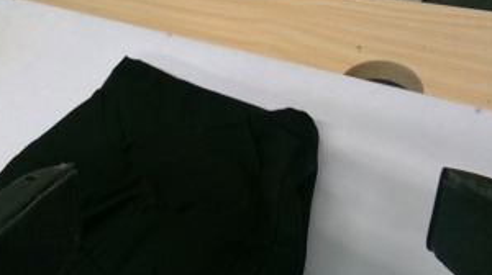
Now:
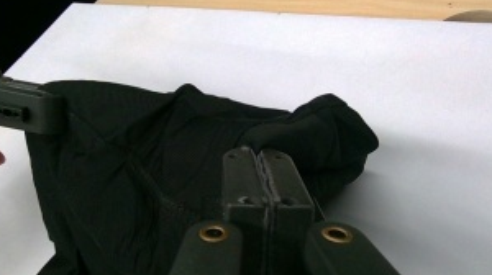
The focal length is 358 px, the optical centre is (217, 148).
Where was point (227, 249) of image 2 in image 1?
on the gripper
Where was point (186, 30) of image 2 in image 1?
[57, 39]
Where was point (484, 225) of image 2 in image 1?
out of view
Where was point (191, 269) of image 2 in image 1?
on the gripper
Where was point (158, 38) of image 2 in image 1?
[21, 46]
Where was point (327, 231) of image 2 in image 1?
on the gripper
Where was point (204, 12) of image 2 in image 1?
[81, 17]
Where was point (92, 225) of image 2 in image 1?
out of view
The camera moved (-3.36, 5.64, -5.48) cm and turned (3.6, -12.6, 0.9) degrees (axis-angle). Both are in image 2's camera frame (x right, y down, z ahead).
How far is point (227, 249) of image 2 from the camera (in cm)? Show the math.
Match in image 1: it moves with the camera, so can't triangulate
Depth ≈ 6.6 cm
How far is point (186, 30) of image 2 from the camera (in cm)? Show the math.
Match in image 1: (57, 39)
Lens distortion: small
Without the rotation = (57, 39) rotated by (-3.6, 12.6, -0.9) degrees = (145, 71)
Disparity in x = 145 − 186 = -41 px
Pixels from centre = 145 − 217 = -72 px
Depth = (focal length × move right − pixels from centre × move ahead) / disparity = (358 × (-3.36) − (-72) × (-5.48)) / (-41) = (-1202.88 − 394.56) / (-41) = -1597.44 / (-41) = 39.0 cm
